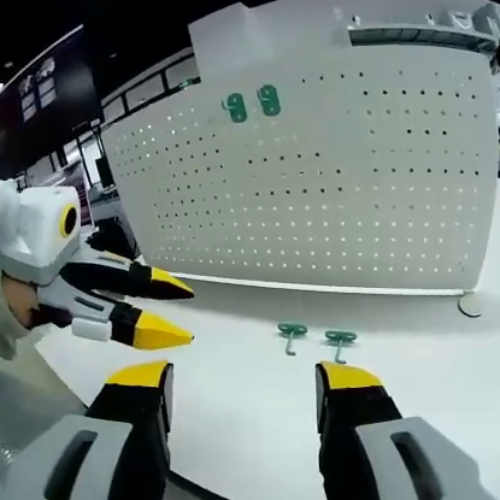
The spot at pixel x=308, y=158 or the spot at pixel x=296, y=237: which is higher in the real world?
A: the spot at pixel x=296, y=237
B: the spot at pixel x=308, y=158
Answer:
B
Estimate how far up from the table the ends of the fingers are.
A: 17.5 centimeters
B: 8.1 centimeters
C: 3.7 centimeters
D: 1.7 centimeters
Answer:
A
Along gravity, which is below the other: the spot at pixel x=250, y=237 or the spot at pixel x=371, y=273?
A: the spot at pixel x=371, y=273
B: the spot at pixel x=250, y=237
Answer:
A
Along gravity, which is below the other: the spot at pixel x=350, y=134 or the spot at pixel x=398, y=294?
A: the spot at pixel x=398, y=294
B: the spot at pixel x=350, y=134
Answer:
A
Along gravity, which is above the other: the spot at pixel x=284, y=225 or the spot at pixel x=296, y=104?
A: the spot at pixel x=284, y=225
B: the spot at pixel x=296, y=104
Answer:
B
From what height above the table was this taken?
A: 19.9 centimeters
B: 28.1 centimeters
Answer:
B
